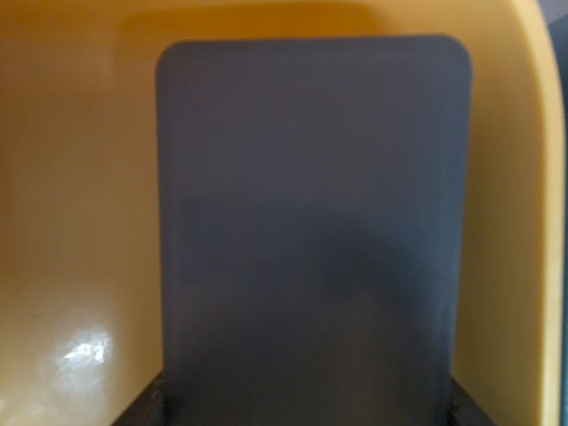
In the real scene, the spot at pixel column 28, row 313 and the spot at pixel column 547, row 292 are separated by 5.5in, point to point.
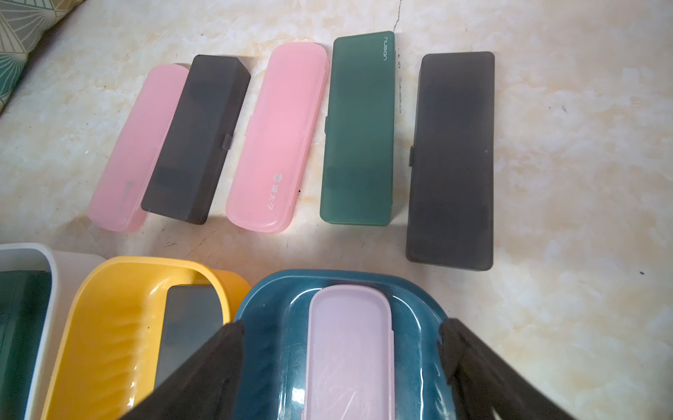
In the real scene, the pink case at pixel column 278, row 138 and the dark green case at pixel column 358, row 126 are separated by 3.7in, point to point.
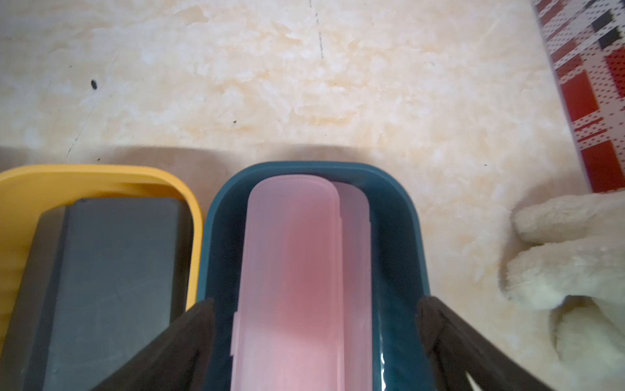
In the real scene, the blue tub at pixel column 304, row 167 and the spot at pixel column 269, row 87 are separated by 5.7in, point to point.
